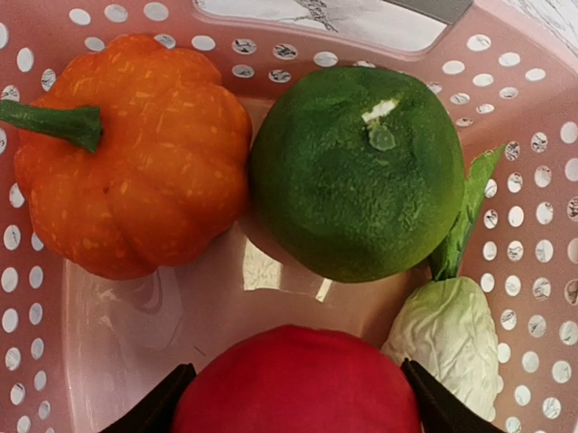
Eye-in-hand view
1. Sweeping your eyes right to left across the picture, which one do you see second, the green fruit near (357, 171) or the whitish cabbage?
The green fruit.
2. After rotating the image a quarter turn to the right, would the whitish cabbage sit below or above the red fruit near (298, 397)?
Below.
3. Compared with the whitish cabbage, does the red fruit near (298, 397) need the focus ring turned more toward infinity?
No.
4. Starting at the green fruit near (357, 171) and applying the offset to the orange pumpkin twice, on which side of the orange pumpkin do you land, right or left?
Left.
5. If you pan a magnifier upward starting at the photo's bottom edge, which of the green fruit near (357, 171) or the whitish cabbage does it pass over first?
The whitish cabbage.
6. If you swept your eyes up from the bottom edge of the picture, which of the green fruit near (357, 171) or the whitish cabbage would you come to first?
The whitish cabbage.
